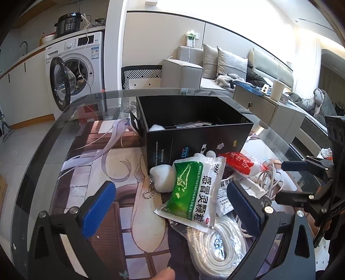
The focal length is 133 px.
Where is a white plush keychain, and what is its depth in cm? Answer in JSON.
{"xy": [163, 178], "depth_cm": 15.9}
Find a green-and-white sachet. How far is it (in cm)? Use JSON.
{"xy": [194, 189], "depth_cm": 13.2}
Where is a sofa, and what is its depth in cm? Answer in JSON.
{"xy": [193, 67], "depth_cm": 90.8}
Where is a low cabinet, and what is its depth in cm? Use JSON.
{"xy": [269, 112], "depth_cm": 64.4}
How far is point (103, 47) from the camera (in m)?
0.800
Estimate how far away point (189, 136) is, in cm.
16.3
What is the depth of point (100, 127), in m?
0.264
